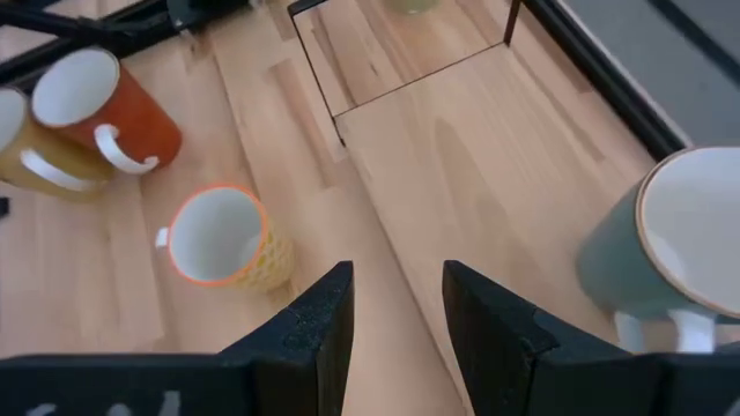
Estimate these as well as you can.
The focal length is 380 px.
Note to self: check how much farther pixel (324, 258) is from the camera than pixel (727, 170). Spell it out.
Seven inches
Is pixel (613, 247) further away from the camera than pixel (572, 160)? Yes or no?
No
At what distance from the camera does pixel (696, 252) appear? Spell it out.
Seven inches
